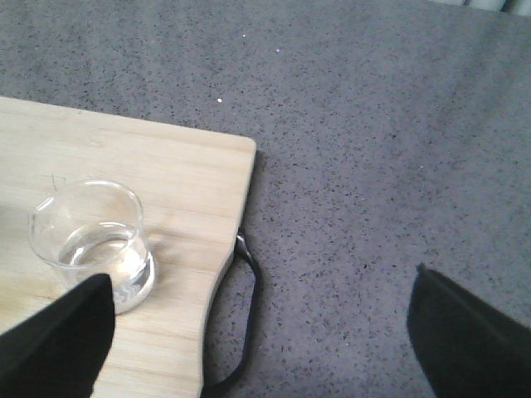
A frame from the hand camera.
Horizontally, the black loop handle is offset from the gripper to the left.
Only counting the approach direction, the black loop handle is forward of the fingertip plane by 0.129 metres.
